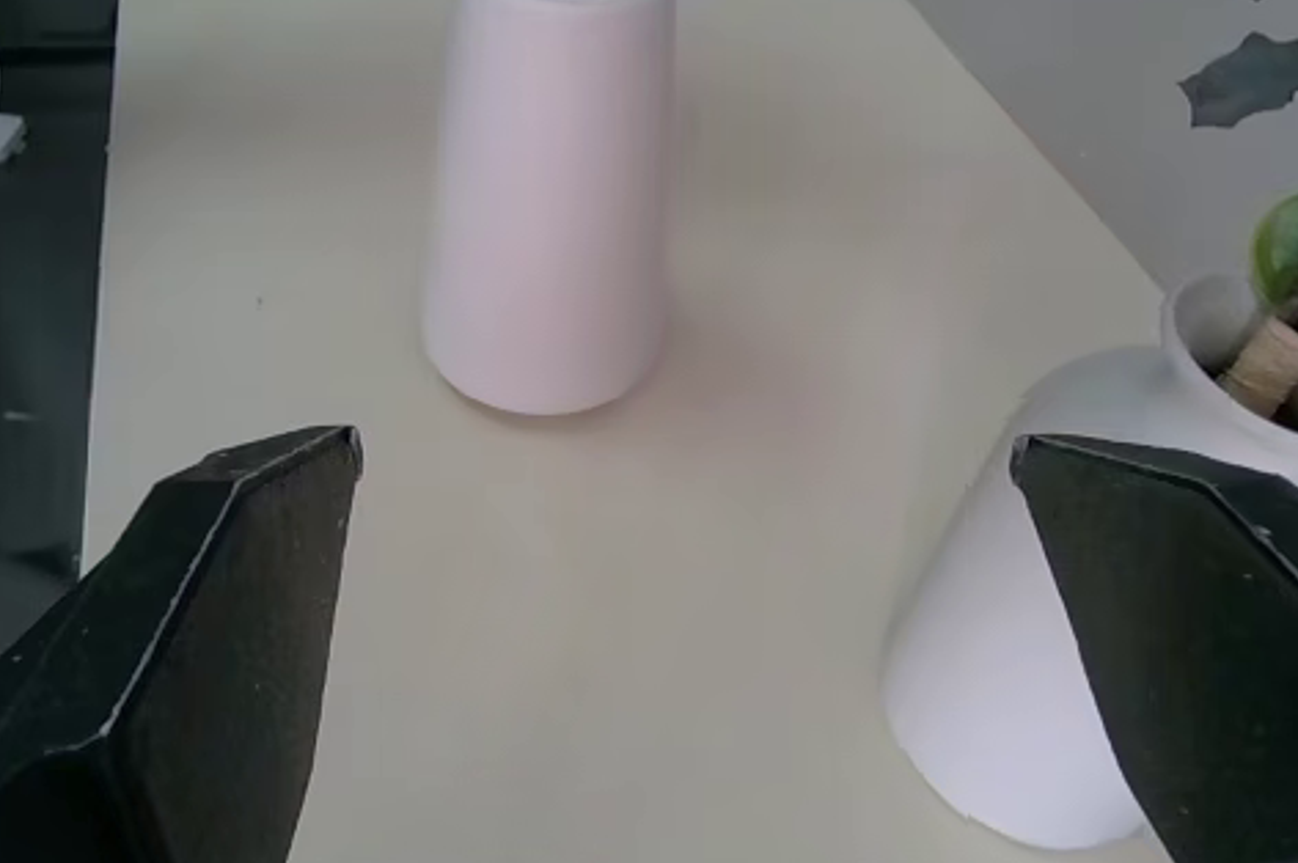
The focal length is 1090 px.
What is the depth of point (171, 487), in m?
0.077
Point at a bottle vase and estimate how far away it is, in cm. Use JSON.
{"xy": [1005, 644], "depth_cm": 23.7}
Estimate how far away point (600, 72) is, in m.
0.270
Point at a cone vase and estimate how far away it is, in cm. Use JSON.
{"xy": [548, 163], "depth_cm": 28.4}
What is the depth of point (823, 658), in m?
0.300
